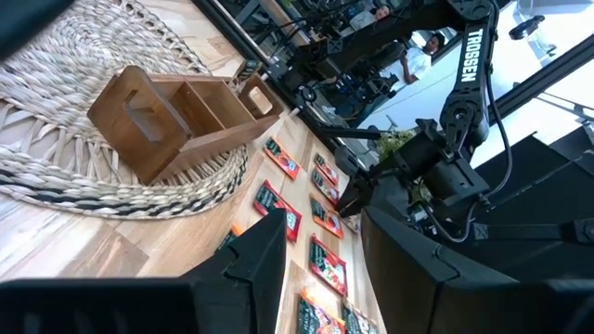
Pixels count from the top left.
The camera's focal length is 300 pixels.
From the lens, pixel (316,214) is about 18.8 inches away.
distance from pixel (542,31) to pixel (316,214) is roughly 196.3 inches
Relative to pixel (62,17), pixel (579,101) is further back by 109.3 inches.
From the look of it, pixel (435,220) is 16.5 inches from the camera.
From the viewpoint of this photo, pixel (542,31) is 152.2 inches away.
Between pixel (565,160) and pixel (248,258), the one lying at greater depth is pixel (565,160).
The actual distance between pixel (62,17) and pixel (248,258) is close to 14.1 inches.
The estimated distance from pixel (565,160) to pixel (579,101) is 61.7 inches.
